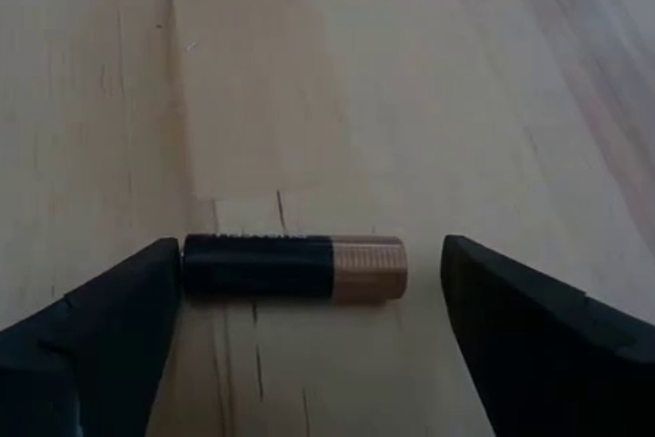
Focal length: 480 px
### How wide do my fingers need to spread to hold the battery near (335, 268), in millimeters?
13 mm

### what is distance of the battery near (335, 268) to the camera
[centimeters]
10 cm

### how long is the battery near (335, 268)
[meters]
0.05 m

